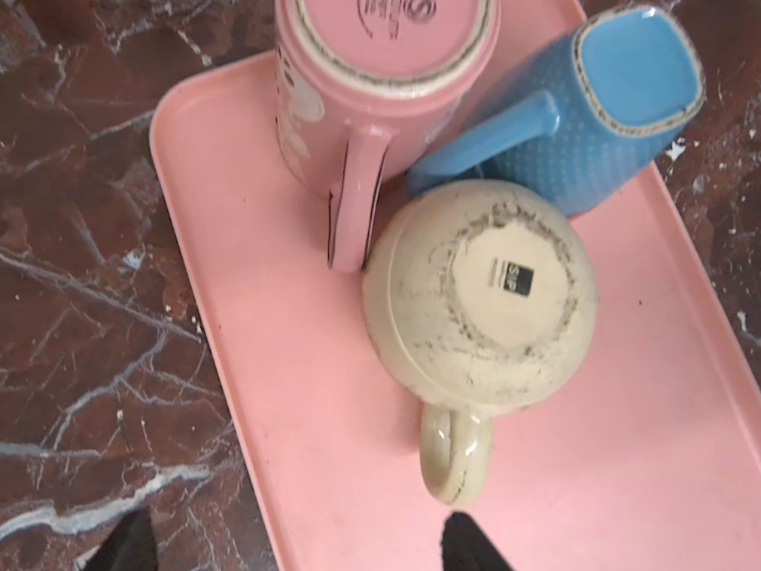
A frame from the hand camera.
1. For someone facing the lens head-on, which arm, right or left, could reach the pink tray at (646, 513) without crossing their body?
Left.
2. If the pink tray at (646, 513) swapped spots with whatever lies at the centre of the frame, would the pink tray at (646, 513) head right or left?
Left.
